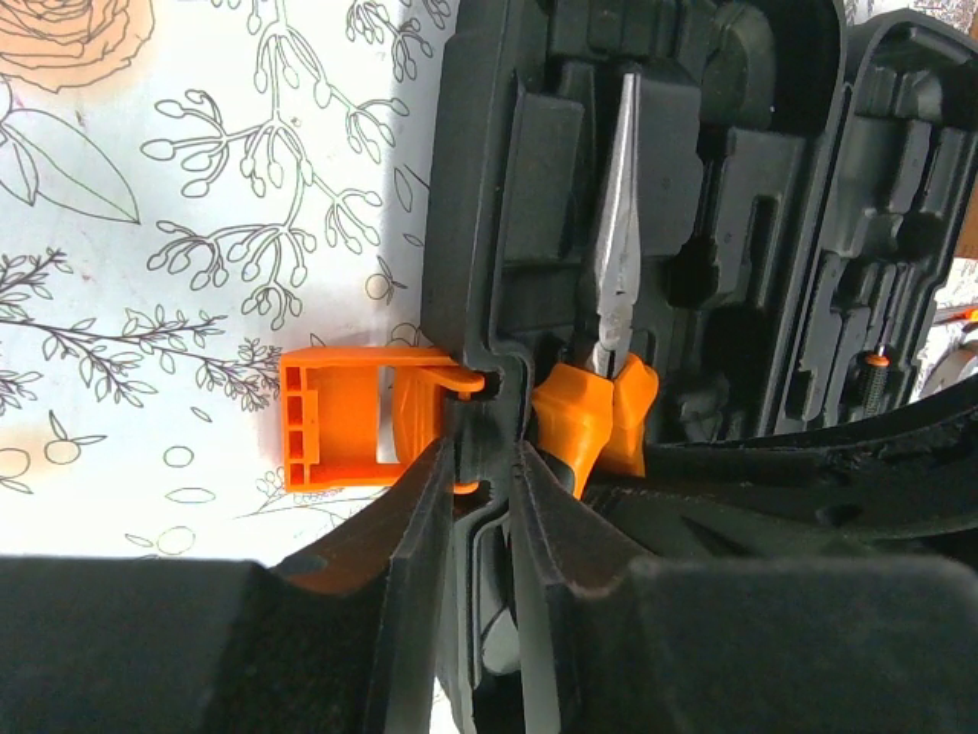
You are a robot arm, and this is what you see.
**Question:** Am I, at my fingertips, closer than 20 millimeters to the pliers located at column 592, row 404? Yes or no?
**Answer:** no

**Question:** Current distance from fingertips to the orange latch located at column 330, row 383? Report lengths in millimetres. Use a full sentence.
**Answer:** The gap from the gripper tips to the orange latch located at column 330, row 383 is around 41 millimeters.

